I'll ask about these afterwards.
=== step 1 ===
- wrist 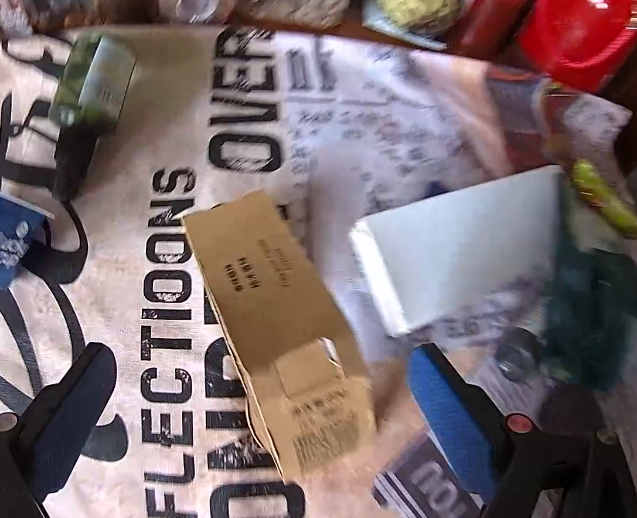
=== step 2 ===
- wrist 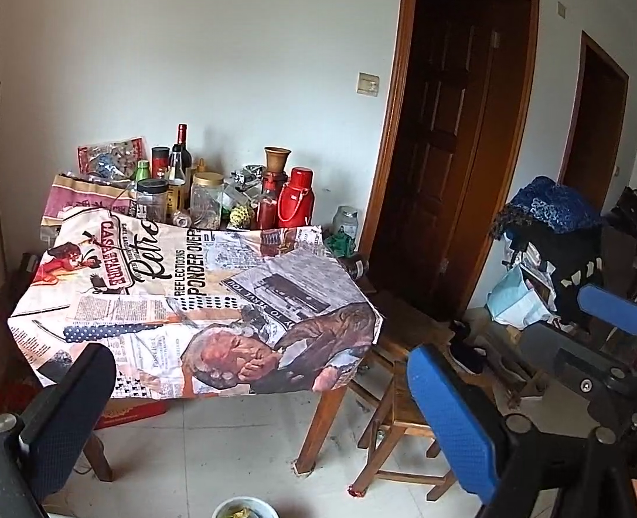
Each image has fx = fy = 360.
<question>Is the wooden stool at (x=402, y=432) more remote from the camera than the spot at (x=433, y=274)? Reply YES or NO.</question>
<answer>NO</answer>
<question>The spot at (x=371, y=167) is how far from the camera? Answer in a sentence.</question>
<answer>Seen from the camera, the spot at (x=371, y=167) lies at a depth of 1.470 m.</answer>
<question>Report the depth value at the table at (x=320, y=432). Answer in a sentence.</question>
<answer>The estimated depth of the table at (x=320, y=432) from the camera is 0.984 m.</answer>
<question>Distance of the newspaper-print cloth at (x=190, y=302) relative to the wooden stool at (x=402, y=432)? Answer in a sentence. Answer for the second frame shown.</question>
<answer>The distance separating the wooden stool at (x=402, y=432) and the newspaper-print cloth at (x=190, y=302) is roughly 0.651 m.</answer>
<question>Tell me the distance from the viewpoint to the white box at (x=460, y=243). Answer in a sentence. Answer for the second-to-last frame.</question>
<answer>From where the picture was taken, the white box at (x=460, y=243) is about 0.153 m away.</answer>
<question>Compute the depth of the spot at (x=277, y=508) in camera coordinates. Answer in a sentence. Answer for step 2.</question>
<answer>Seen from the camera, the spot at (x=277, y=508) lies at a depth of 0.976 m.</answer>
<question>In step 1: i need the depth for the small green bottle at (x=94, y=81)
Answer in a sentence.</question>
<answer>The estimated depth of the small green bottle at (x=94, y=81) from the camera is 0.135 m.</answer>
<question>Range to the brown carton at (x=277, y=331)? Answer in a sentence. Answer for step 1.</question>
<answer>The brown carton at (x=277, y=331) lies at roughly 0.116 m from the camera.</answer>
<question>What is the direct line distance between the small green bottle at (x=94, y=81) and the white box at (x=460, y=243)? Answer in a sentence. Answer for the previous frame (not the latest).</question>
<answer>The vector from the small green bottle at (x=94, y=81) to the white box at (x=460, y=243) has a length of 0.190 m.</answer>
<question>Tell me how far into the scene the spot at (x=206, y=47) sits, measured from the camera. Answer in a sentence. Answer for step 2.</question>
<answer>The depth at the spot at (x=206, y=47) is 1.040 m.</answer>
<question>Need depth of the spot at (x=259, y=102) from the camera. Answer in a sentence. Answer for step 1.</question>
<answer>The estimated depth of the spot at (x=259, y=102) from the camera is 0.195 m.</answer>
